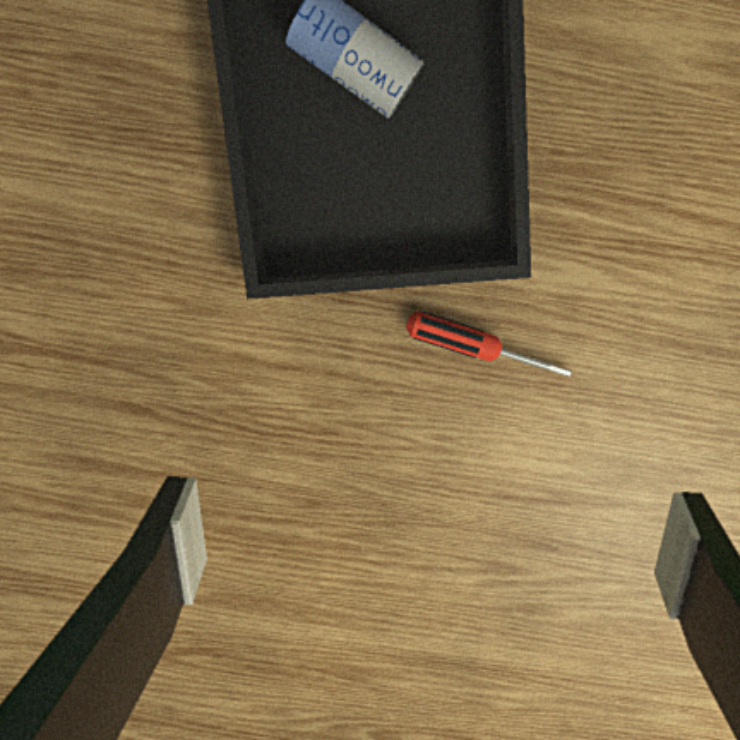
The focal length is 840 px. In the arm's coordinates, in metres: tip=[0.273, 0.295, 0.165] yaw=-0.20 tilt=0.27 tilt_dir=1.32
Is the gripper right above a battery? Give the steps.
Battery: at (353, 50)
Going straight down, the gripper lands at: (417, 335)
Gap right in the picture: about -0.028 m
Gap up in the picture: about 0.115 m
Picture right, in the arm's axes = (cos(yaw), sin(yaw)) = (cos(-0.20), sin(-0.20)) = (0.980, -0.199)
Picture up, in the arm's axes = (-sin(yaw), cos(yaw)) = (0.199, 0.980)
Move = gap right * picture right + gap up * picture up = -0.028 * (0.980, -0.199) + 0.115 * (0.199, 0.980) = (-0.005, 0.118) m
Goal = tip + move = (0.273, 0.295) + (-0.005, 0.118) = (0.268, 0.413) m
Distance to move = sqrt((-0.005)^2 + 0.118^2) = 0.118 m
Lined up (within 0.02 m)? 0.118 >= 0.02, so no
